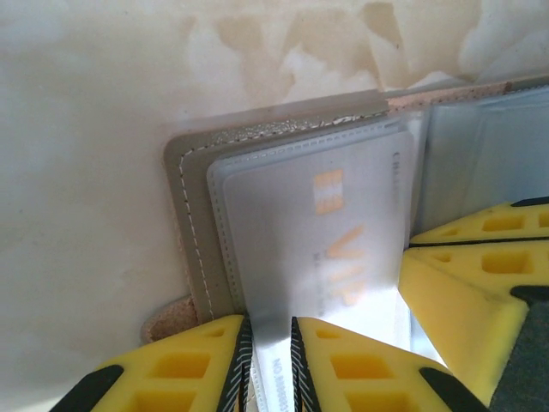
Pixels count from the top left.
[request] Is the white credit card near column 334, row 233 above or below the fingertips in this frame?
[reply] above
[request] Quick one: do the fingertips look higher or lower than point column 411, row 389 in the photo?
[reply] higher
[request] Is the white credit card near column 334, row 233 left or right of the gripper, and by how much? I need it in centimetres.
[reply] right: 1.7
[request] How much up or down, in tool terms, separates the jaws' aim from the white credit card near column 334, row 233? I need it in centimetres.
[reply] up: 2.6
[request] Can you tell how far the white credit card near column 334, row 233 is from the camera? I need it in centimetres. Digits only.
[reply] 9.1
